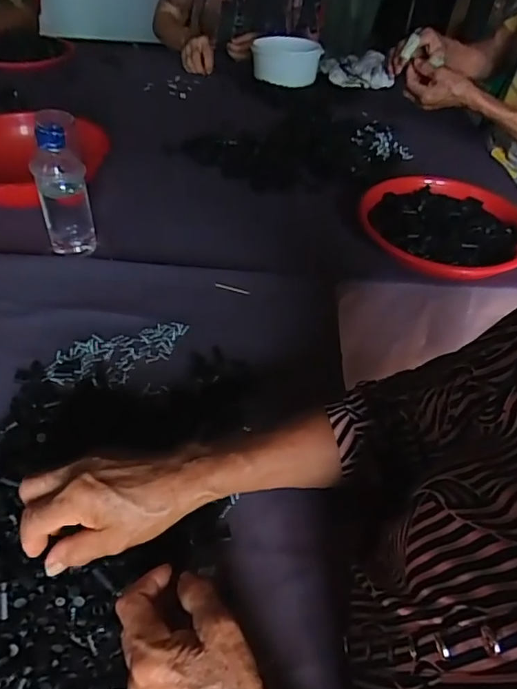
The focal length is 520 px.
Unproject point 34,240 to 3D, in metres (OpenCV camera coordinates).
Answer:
(-0.317, -0.147, 0.730)

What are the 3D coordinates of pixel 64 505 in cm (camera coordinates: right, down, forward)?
(-12.8, 10.6, 34.5)

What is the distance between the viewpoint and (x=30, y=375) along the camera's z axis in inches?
21.17

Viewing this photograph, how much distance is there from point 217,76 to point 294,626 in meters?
1.209

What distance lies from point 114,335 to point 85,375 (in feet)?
0.210

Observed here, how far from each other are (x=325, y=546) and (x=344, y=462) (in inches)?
3.14

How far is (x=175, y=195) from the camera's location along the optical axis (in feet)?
2.927

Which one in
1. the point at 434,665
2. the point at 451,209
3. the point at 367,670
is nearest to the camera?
the point at 434,665

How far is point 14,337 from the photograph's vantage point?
1.866 feet

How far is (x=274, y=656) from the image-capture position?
37.9 centimetres

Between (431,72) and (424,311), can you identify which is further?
(431,72)

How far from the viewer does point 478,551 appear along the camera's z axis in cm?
24.5

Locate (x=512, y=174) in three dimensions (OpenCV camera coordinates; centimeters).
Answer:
(49.2, -33.0, 99.3)

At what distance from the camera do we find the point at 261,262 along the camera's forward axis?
711mm

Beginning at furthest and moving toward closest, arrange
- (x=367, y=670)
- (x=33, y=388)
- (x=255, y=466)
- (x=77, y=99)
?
(x=77, y=99), (x=33, y=388), (x=255, y=466), (x=367, y=670)

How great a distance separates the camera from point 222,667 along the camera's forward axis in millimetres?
303

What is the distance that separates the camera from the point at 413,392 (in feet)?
1.317

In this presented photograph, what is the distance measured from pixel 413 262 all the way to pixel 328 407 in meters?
0.374

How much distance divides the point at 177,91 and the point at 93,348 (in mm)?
809

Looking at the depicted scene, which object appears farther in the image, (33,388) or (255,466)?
(33,388)

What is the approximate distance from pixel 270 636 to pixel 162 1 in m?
1.466

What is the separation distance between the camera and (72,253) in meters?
0.717

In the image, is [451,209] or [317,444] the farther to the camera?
[451,209]
